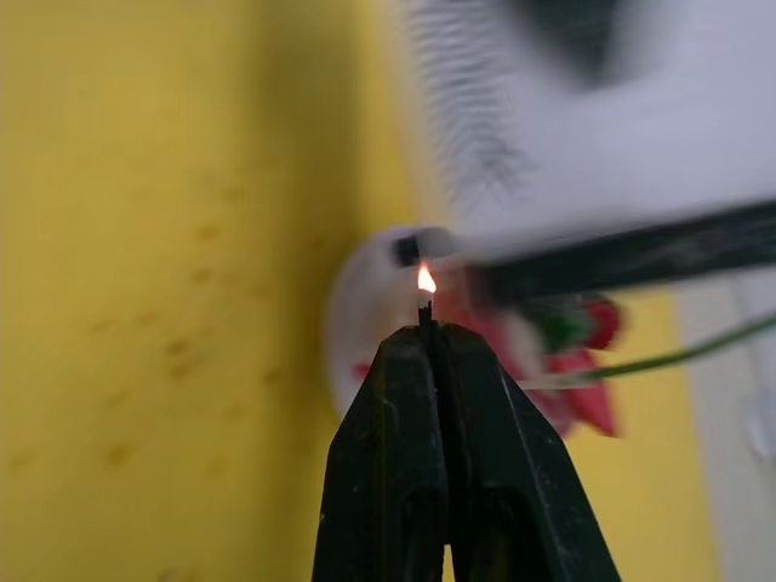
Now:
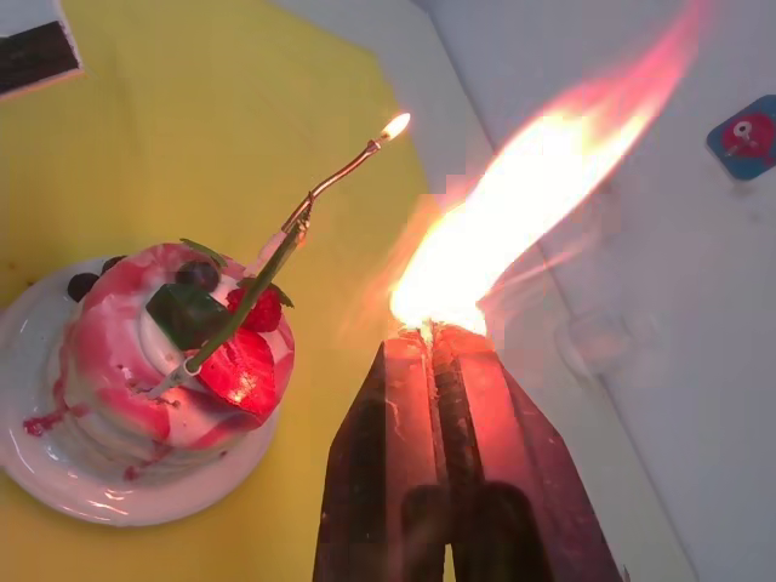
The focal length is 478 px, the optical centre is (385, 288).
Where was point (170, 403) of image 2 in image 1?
hidden
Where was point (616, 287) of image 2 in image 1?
out of view
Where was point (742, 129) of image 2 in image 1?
out of view
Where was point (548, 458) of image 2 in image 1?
on the gripper
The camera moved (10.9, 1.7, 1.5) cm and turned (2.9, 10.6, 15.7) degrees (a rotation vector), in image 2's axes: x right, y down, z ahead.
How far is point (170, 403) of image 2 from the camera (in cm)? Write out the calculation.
Same point in image 1: hidden, so can't triangulate
Depth ~ 16.2 cm
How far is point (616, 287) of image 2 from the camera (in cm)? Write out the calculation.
Same point in image 1: out of view, so can't triangulate
Depth ~ 56.5 cm
